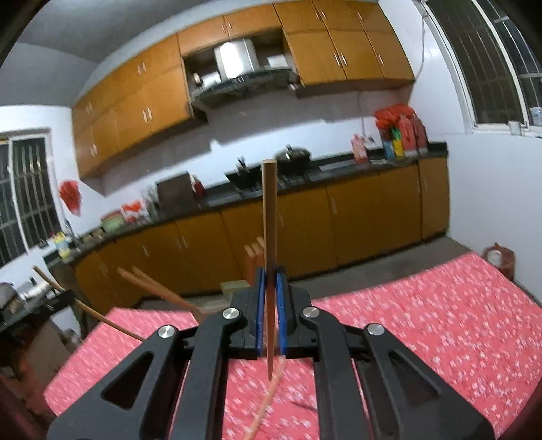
1. Measure the straight-line distance from the point at x=226, y=164 to the longer wooden chopstick seen at x=269, y=220.
Around 6.3 feet
2. How far away does the longer wooden chopstick seen at x=269, y=220 sit from the point where this was shot?
Around 0.3 feet
3. What's the depth of the point at x=222, y=329 in this frame?
Around 0.2 feet
4. camera to the point at x=194, y=109 distance pls
Around 4.9 feet
5. the point at x=226, y=164 further than 3 feet from cam
Answer yes or no.
Yes
6. What's the camera's distance to the point at x=131, y=304?
Around 5.2 feet
